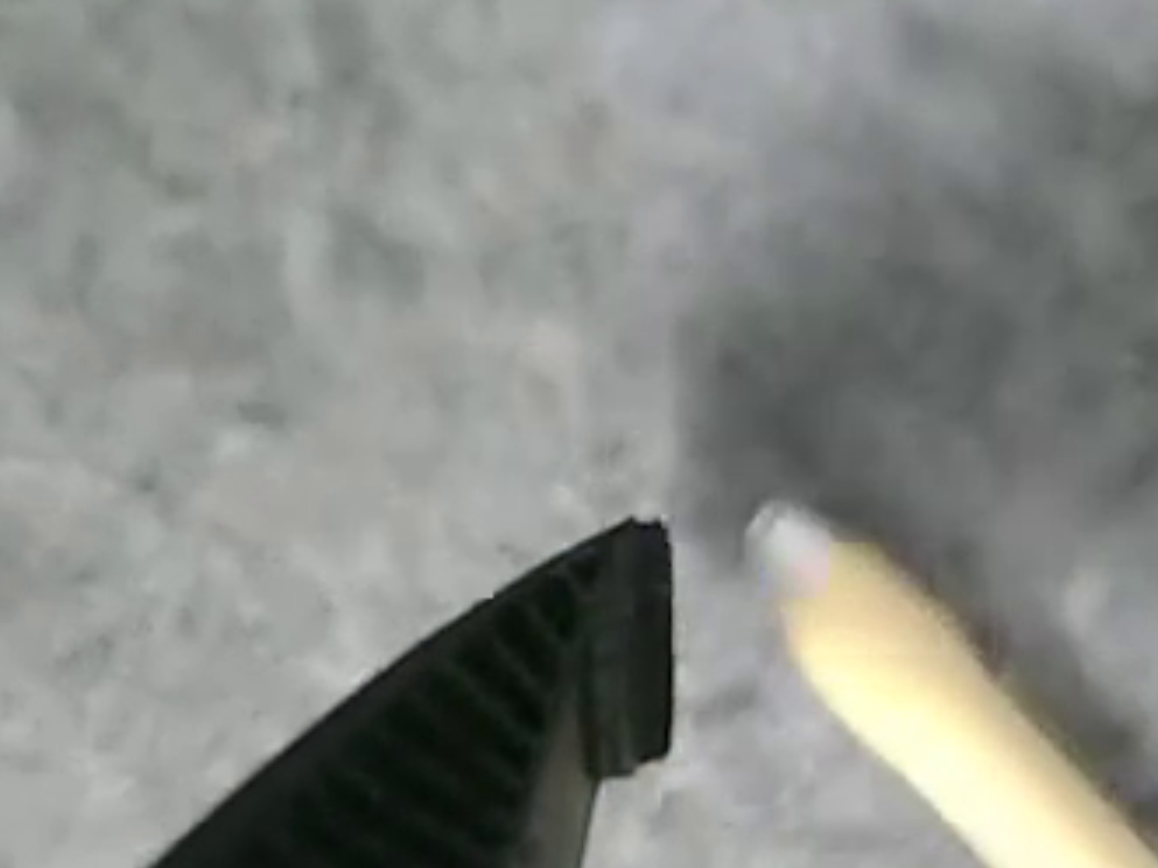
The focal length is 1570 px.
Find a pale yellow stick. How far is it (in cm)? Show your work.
Pixel: (998, 796)
Edges: (979, 858), (1076, 763)
Apparent size = √((1076 − 979)² + (858 − 763)²) = 136 px
Physical size ≈ 1.2 cm
Distance from the camera = focal length × physical size / apparent size = 1570 × 1.2 / 136 = 13.9 cm
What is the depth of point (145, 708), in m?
0.14
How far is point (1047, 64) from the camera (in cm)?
10.4
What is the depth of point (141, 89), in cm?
10.9
